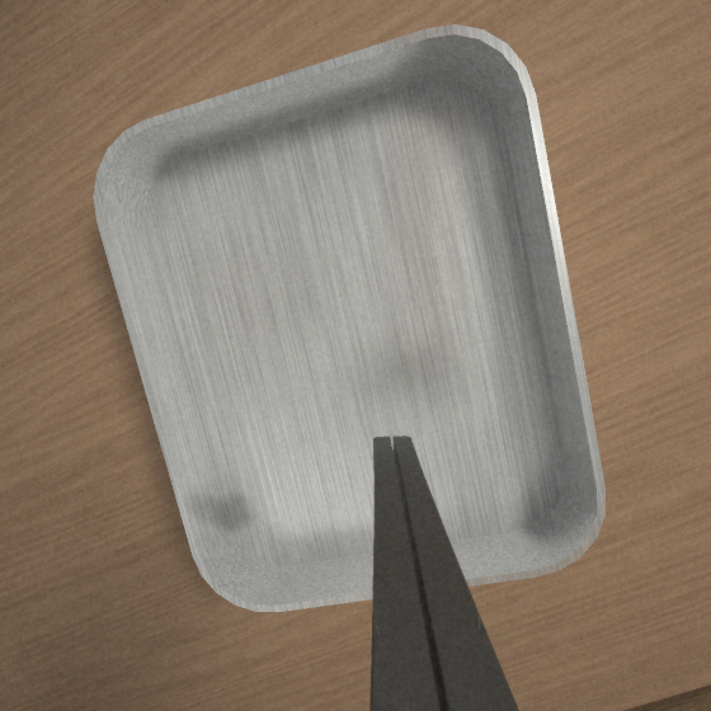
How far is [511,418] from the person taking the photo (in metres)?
0.210

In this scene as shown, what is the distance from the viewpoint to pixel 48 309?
0.770 feet

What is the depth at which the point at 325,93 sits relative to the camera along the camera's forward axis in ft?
0.609

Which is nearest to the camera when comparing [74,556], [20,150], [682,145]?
[682,145]

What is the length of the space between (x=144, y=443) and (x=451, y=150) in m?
0.240

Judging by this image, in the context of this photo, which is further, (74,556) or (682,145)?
(74,556)

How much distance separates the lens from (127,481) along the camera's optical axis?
24.3 centimetres

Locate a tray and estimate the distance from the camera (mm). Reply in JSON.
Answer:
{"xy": [357, 316], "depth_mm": 213}

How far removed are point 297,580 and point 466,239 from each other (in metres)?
0.206

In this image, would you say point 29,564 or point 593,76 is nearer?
point 593,76

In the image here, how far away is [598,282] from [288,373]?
0.169 metres

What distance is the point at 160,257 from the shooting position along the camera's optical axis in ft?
0.723

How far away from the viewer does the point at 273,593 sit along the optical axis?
21.2 cm

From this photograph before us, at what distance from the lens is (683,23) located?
183 millimetres

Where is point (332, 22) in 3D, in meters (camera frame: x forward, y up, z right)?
(0.199, 0.169, -0.012)

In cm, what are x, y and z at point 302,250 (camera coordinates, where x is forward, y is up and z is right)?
(21.2, 5.6, -2.8)

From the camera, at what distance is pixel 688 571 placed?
0.213 metres

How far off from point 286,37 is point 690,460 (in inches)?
11.96
